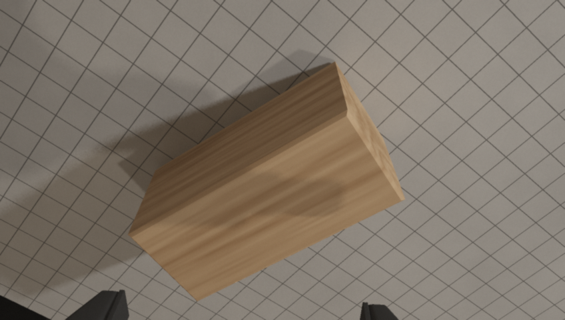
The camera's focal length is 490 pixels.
What depth does the camera see the block seen at x=267, y=187 at?
16.7 cm from the camera.
What depth does the camera see the point at x=456, y=101 at?
20.2 cm from the camera.
What depth does the camera see the point at x=136, y=67 at?
19.5 cm from the camera.
What depth does the camera see the point at x=206, y=4 at?
18.2 cm from the camera.
What depth does the camera see the point at x=477, y=98 at?
20.1 cm from the camera.
What depth does the camera see the point at x=370, y=36 at?
18.8 cm from the camera.
Depth of the point at x=98, y=105 from the viewer?
About 20.4 cm.
